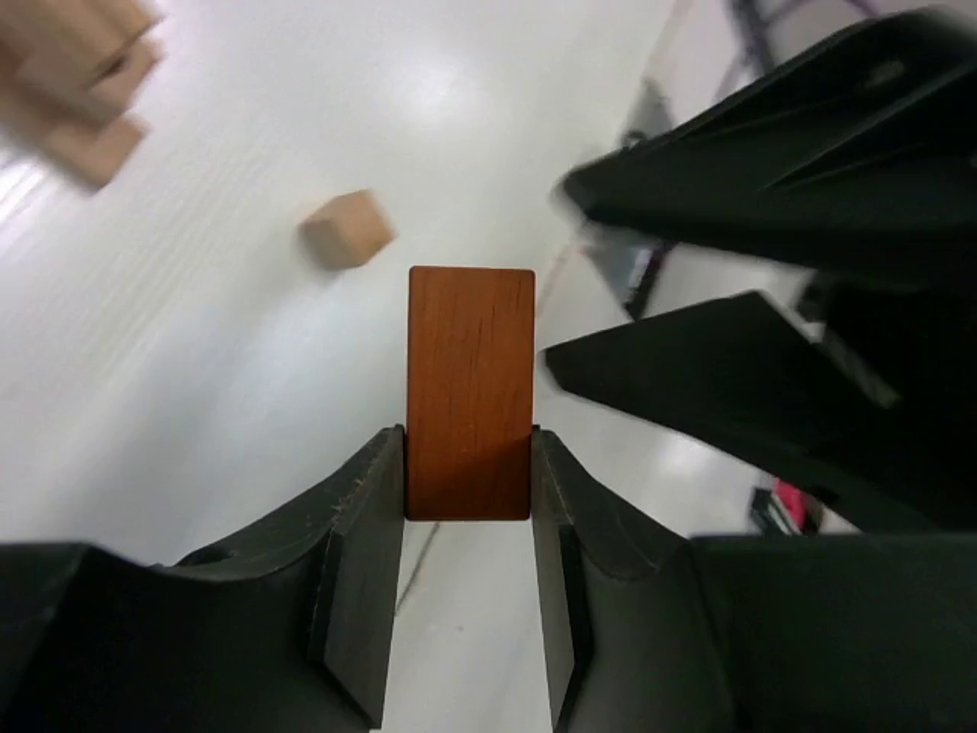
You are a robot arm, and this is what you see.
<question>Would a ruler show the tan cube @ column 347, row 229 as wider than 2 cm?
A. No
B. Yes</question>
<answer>B. Yes</answer>
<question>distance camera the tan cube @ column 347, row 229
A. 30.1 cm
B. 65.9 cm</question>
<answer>A. 30.1 cm</answer>
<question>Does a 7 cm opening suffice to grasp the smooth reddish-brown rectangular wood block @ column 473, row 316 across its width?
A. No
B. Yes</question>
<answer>B. Yes</answer>
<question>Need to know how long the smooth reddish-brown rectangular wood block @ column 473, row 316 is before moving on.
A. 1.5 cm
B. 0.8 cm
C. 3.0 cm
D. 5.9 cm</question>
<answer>D. 5.9 cm</answer>
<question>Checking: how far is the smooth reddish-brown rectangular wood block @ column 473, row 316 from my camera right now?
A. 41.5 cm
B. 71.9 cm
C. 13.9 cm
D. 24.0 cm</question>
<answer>C. 13.9 cm</answer>
